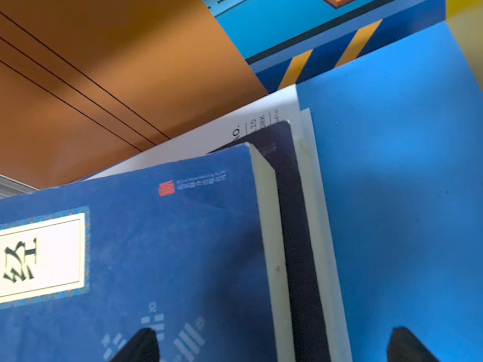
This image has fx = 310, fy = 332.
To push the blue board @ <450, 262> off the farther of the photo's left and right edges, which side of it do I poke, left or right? right
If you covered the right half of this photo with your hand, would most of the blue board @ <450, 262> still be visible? no
